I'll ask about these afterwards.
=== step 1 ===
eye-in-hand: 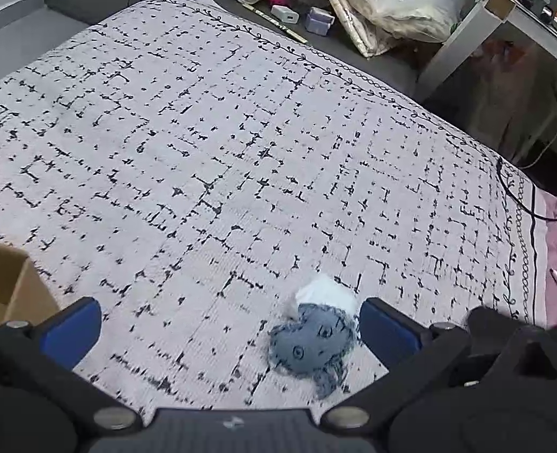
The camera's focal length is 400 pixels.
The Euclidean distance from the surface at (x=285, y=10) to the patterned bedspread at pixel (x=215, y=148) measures 17.8 inches.
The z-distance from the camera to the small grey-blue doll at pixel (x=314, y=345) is 10.4 inches.
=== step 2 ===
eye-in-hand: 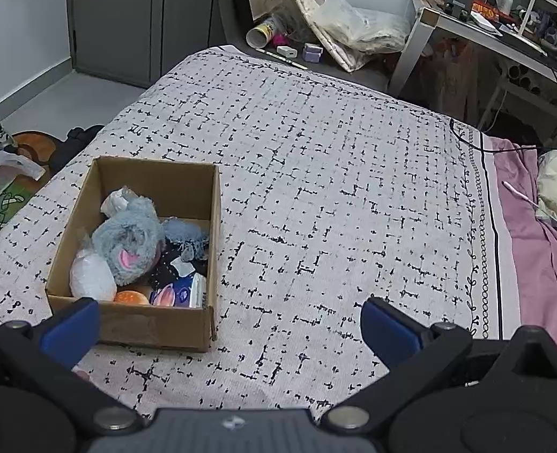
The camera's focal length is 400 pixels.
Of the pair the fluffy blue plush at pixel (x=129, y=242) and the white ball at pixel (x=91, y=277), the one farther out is the fluffy blue plush.
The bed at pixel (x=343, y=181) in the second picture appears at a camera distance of 23.8 inches.
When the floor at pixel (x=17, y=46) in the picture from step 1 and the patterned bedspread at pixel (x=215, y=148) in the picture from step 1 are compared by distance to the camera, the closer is the patterned bedspread.
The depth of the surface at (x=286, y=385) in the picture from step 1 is 10.6 inches.
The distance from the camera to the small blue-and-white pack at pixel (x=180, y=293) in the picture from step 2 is 14.5 inches.
